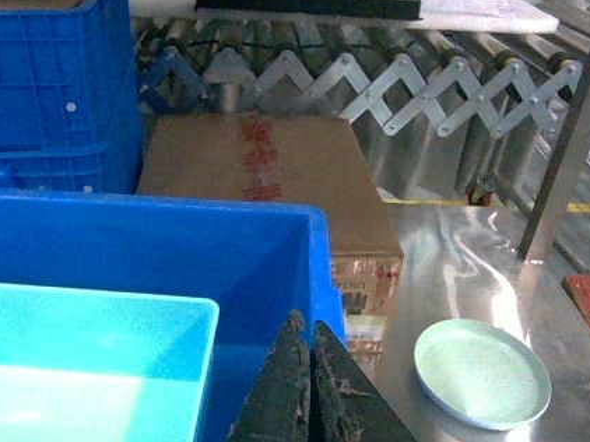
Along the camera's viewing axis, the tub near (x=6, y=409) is 49.6 cm out.
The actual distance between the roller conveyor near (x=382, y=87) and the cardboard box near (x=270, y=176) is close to 34.8 cm.
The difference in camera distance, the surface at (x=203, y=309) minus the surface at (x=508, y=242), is -57.1 cm.
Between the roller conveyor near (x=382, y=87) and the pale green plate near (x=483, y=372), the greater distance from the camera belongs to the roller conveyor.
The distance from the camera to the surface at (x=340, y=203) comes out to 85.6 cm.
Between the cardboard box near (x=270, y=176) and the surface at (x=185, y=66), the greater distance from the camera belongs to the surface at (x=185, y=66).
